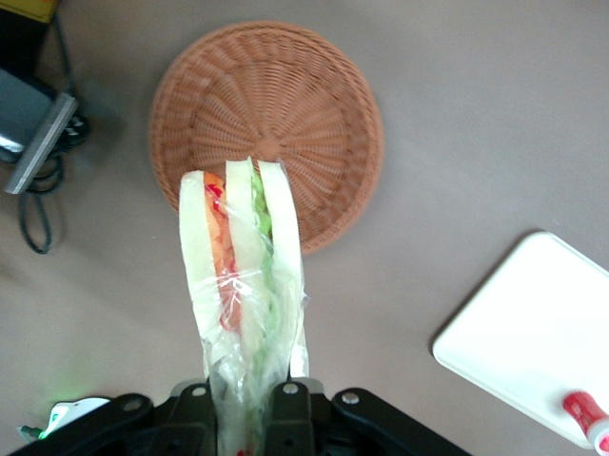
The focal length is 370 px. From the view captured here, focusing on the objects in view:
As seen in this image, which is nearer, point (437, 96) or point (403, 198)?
point (437, 96)

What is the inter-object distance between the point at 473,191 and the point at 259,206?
17.92 inches

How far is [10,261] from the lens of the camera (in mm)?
585

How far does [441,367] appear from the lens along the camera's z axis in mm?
619

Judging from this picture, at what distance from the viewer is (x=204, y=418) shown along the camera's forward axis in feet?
0.33

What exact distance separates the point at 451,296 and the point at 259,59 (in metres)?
0.45

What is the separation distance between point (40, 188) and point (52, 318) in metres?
0.23

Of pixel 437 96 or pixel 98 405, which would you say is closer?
pixel 437 96

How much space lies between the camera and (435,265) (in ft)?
1.85

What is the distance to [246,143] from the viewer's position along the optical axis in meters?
0.50

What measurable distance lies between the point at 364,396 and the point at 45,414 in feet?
2.66

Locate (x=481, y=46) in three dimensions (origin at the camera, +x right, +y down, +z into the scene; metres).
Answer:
(0.223, -0.239, 0.468)

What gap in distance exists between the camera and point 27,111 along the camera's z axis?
0.45 m

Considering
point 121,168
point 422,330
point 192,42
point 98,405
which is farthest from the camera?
point 98,405

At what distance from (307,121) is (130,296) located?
398mm

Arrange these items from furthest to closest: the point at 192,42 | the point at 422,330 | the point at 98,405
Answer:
the point at 98,405 → the point at 422,330 → the point at 192,42

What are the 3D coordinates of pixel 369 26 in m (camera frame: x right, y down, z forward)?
(0.079, -0.263, 0.465)

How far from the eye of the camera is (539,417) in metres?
0.64

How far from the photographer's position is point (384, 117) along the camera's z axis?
49.8 cm

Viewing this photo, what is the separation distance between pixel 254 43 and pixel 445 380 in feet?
1.95

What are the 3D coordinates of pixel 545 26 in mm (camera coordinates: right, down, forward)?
(298, -259, 459)

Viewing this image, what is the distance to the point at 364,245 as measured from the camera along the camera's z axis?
55.7 centimetres

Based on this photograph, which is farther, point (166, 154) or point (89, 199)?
point (89, 199)
